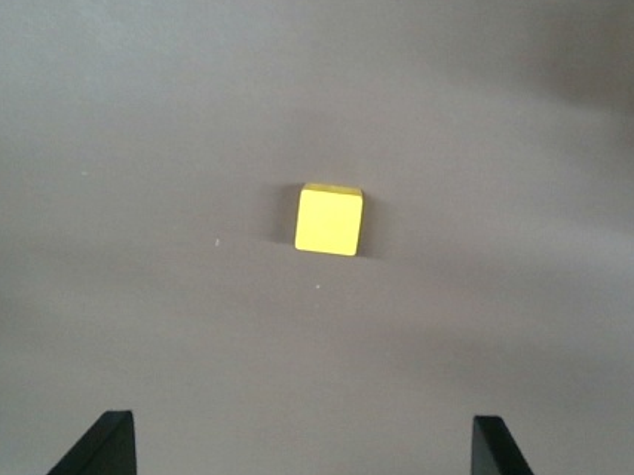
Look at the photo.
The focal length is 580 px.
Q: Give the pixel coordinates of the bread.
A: I don't see the bread anywhere in the frame.
